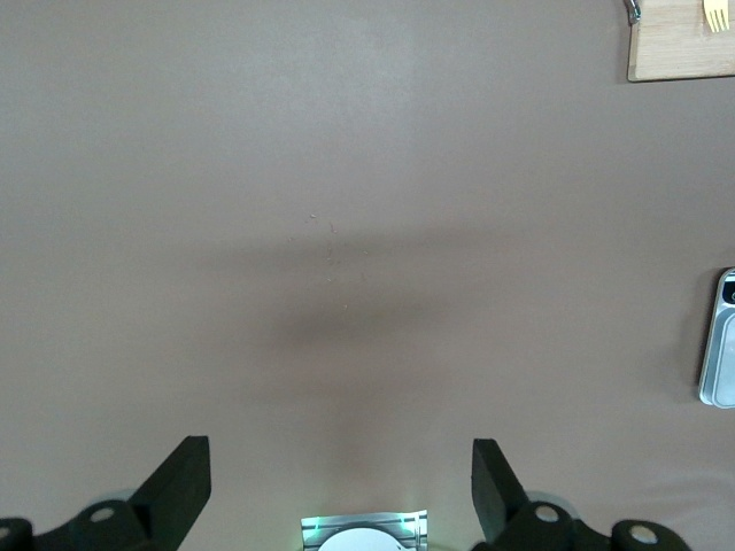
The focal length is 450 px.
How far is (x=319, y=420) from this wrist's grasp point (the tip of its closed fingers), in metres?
0.493

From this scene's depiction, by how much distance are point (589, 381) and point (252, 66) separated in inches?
23.83

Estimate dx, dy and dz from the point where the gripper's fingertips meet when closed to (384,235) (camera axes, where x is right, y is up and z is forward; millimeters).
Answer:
(27, 118, 393)

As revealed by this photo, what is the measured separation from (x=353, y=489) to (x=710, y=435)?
1.804 ft

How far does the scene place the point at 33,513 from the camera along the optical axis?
659 mm

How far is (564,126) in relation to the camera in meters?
0.528

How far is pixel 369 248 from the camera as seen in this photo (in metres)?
0.562

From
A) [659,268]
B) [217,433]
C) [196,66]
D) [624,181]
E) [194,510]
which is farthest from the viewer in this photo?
[217,433]

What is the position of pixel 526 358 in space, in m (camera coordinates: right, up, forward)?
(0.216, -0.109, 0.618)

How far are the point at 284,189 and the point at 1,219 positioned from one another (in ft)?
1.119

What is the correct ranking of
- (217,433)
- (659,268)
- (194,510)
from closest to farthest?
(194,510), (659,268), (217,433)

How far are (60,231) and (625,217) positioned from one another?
0.704 m

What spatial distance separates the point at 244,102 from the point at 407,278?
28.5 centimetres

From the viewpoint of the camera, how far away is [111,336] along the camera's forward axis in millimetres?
581

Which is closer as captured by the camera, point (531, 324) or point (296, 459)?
point (531, 324)

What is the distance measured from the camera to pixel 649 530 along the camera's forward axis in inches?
3.71

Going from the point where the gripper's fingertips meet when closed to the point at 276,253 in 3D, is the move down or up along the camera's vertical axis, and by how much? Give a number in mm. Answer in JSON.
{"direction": "up", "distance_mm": 97}

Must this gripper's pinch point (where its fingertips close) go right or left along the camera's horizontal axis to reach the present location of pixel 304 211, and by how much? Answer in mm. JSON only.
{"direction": "left", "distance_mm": 70}

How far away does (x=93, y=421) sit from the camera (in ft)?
2.026

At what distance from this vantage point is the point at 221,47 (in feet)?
1.593

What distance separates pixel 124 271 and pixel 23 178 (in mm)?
151

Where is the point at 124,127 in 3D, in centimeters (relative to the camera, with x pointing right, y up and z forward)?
(-28.2, 17.5, 50.6)

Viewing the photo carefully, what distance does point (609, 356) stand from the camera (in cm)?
62.3

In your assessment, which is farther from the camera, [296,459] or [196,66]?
[296,459]

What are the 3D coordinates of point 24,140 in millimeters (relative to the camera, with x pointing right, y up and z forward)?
(-396, 160, 505)

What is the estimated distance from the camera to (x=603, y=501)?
701 mm
